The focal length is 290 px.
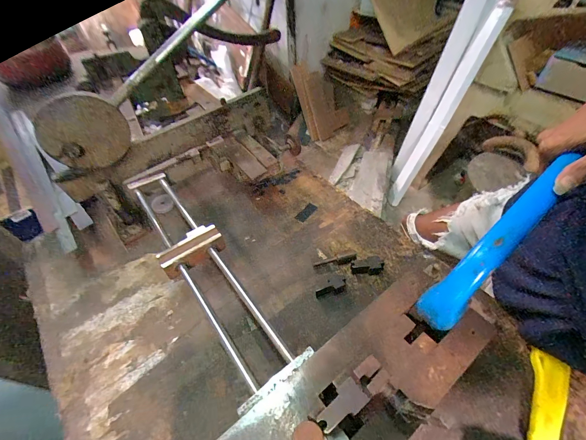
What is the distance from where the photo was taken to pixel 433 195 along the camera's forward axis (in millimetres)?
1776

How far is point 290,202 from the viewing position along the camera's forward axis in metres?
0.62

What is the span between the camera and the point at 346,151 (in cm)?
186.2

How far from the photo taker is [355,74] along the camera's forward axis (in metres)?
2.13

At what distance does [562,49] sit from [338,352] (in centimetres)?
145.0

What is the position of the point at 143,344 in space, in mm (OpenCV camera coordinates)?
(-235, 196, 448)

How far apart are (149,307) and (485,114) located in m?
1.55

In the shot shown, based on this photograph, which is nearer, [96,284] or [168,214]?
[96,284]

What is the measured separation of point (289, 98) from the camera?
2455mm

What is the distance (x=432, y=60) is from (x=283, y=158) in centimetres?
184.3

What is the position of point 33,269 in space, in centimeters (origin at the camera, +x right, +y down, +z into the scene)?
(-50.0, 9.5, 54.9)

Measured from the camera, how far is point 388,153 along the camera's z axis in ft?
6.00

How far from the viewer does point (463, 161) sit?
1.68m

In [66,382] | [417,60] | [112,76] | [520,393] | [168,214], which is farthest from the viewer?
[417,60]

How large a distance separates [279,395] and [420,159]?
59.84 inches

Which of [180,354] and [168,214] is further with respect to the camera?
[168,214]

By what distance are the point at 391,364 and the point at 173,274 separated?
12.61 inches

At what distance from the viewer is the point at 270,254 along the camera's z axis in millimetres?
546

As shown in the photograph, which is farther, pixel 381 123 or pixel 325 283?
pixel 381 123

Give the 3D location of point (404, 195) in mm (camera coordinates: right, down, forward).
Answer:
(655, -144, 1681)

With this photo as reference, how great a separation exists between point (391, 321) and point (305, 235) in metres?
0.27

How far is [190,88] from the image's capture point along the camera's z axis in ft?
3.46

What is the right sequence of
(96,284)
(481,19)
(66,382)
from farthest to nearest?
(481,19)
(96,284)
(66,382)
